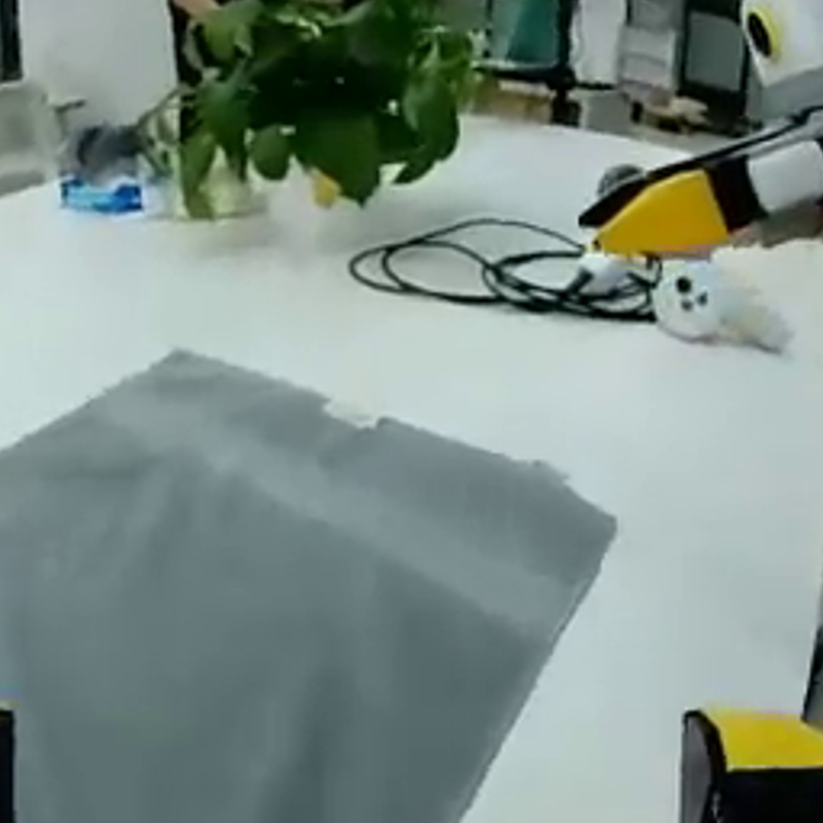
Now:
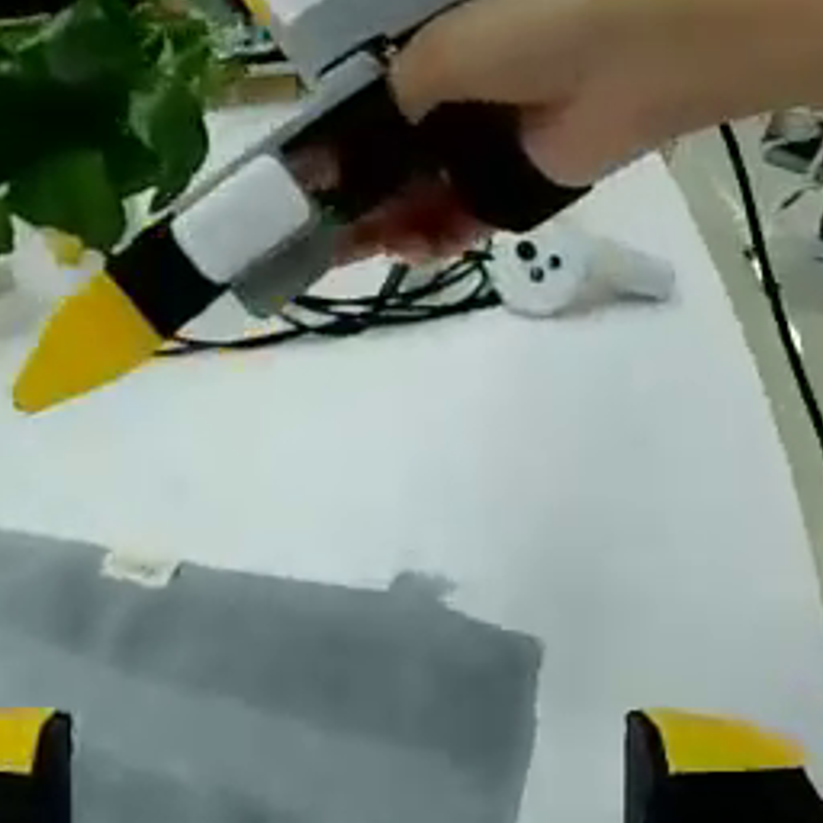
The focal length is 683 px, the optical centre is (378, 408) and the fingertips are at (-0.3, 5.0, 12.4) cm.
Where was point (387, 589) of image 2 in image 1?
[525, 466]
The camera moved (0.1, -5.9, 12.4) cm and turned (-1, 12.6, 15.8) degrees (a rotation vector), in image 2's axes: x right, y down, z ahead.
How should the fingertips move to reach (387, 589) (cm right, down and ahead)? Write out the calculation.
In image 1: (525, 466)
Lens distortion: small
Corrected for the turn = (525, 466) rotated by (1, -12.6, -15.8) degrees = (383, 432)
Shift in y = 432 − 589 = -157 px
Pixels from centre = 432 − 408 = 24 px
Depth = (focal length × move down − pixels from centre × move ahead) / shift = (683 × (-5.9) − 24 × 12.4) / (-157) = (-4029.7 − 297.6) / (-157) = -4327.3 / (-157) = 27.6 cm
Right of the camera ≈ 0.4 cm
Down from the camera ≈ 7.5 cm
Offset = (right, down, depth) − fingertips = (0.4, 7.5, 27.6) − (-0.3, 5.0, 12.4) = (0.7, 2.5, 15.2) cm
Would the fingertips close on that exact spot? no
